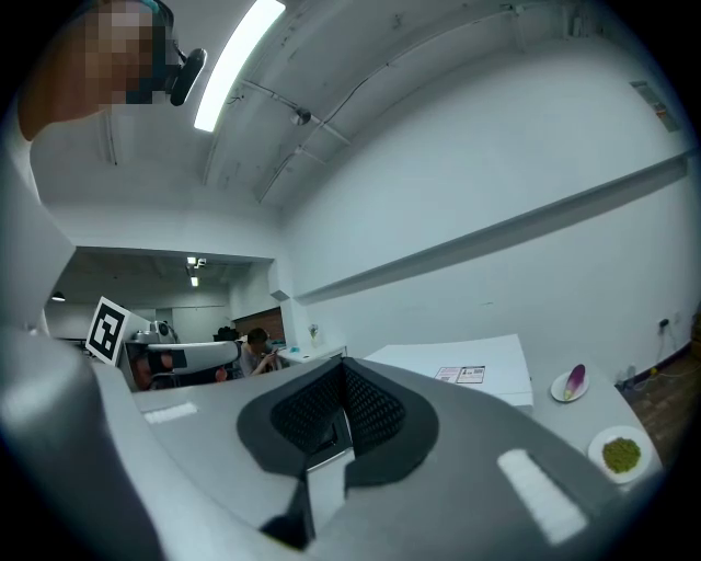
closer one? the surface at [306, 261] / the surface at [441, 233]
the surface at [441, 233]
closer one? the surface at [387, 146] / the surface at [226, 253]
the surface at [387, 146]
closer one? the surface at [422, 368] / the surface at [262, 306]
the surface at [422, 368]
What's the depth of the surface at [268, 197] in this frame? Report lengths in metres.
I'd say 2.43 m.
